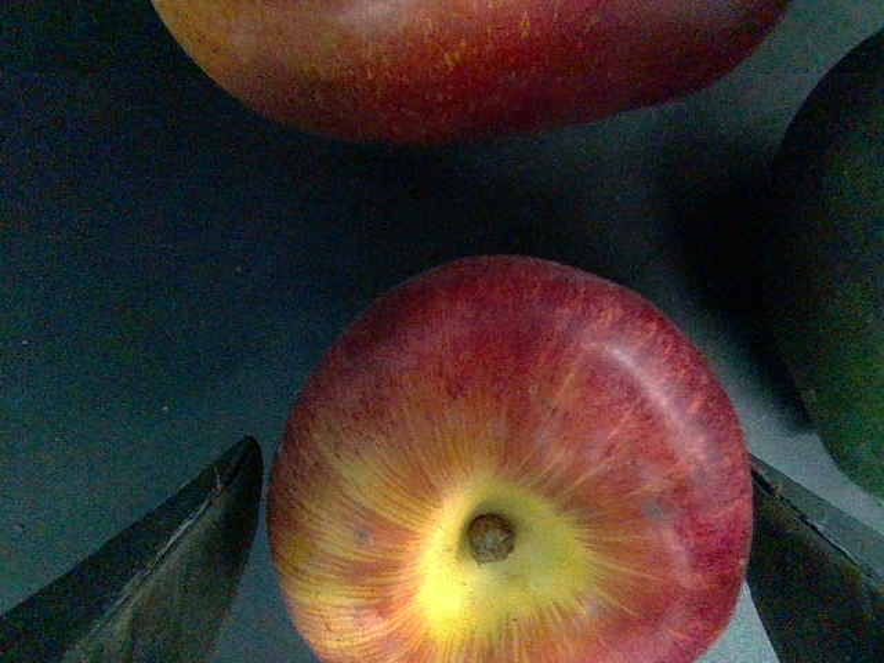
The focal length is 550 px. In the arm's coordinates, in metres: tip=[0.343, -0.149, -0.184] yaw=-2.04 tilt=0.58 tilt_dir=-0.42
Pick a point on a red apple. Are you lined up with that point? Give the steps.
Red apple: pixel (554, 399)
Spot straight below the gripper: (485, 461)
Offset right in the picture ≈ 0.007 m
Offset up in the picture ≈ 0.013 m
Picture right, in the arm's axes = (cos(yaw), sin(yaw)) = (cos(-2.04), sin(-2.04)) = (-0.452, -0.892)
Picture up, in the arm's axes = (-sin(yaw), cos(yaw)) = (0.892, -0.452)
Move = offset right × picture right + offset up × picture up = 0.007 × (-0.452, -0.892) + 0.013 × (0.892, -0.452) = (0.008, -0.012) m
Goal = tip + move = (0.343, -0.149) + (0.008, -0.012) = (0.351, -0.161) m
Length of the move = √(0.008² + (-0.012)²) = 0.014 m
Lined up (within 0.02 m)? 0.014 < 0.02, so yes
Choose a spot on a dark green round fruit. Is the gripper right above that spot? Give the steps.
Dark green round fruit: pixel (843, 276)
Spot straight below the gripper: (485, 461)
Offset right in the picture ≈ 0.055 m
Offset up in the picture ≈ 0.033 m
Picture right, in the arm's axes = (cos(yaw), sin(yaw)) = (cos(-2.04), sin(-2.04)) = (-0.452, -0.892)
Picture up, in the arm's axes = (-sin(yaw), cos(yaw)) = (0.892, -0.452)
Move = offset right × picture right + offset up × picture up = 0.055 × (-0.452, -0.892) + 0.033 × (0.892, -0.452) = (0.005, -0.064) m
Goal = tip + move = (0.343, -0.149) + (0.005, -0.064) = (0.348, -0.213) m
Length of the move = √(0.005² + (-0.064)²) = 0.064 m
Lined up (within 0.02 m)? 0.064 ≥ 0.02, so no
